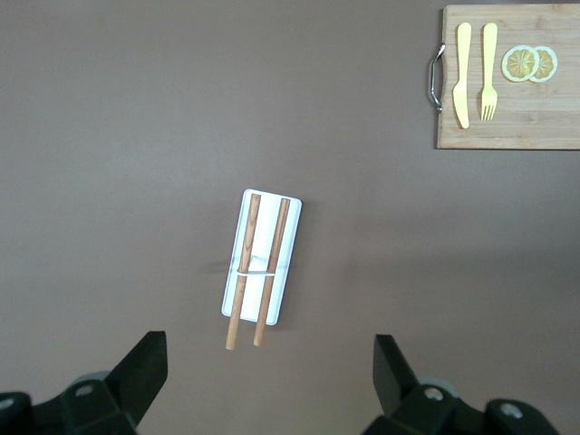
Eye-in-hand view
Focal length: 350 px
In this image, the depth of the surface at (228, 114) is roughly 62.4 cm.
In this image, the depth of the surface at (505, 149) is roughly 61.3 cm.
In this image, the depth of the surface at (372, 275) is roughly 64.8 cm.
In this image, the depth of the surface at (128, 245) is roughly 64.9 cm.
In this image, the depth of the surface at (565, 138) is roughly 60.8 cm.
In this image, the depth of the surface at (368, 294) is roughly 65.2 cm.
